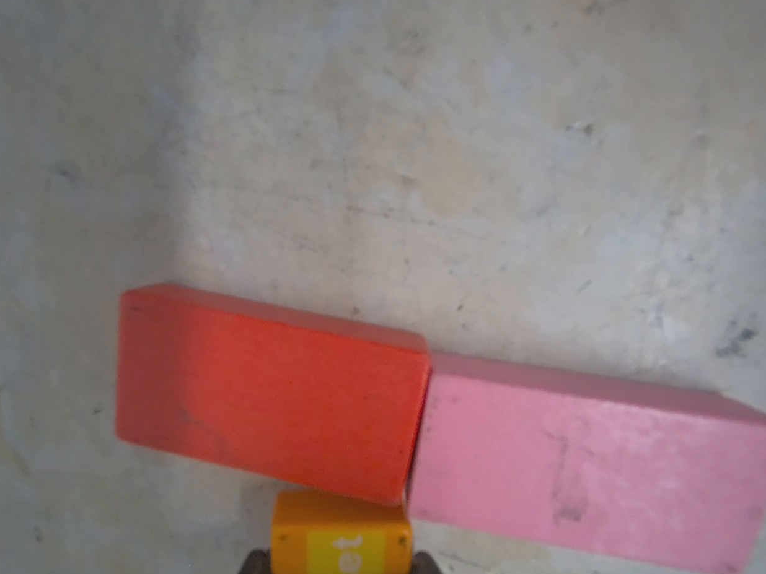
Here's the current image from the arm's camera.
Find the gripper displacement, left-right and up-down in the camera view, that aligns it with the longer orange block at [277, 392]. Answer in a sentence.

Shift 0.8 cm left and 4.5 cm up.

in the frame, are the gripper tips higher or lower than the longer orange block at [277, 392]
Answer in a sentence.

The gripper tips are lower in the frame.

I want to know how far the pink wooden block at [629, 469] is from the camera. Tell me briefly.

Approximately 7.0 cm.

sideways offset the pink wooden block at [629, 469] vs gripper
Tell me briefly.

Best guess: 5.1 cm right.

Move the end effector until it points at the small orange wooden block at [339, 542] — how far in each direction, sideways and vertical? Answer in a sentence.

Slide 0.3 cm right and 2.0 cm up.

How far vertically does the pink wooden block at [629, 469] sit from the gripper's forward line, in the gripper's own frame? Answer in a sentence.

It's 3.6 cm up.

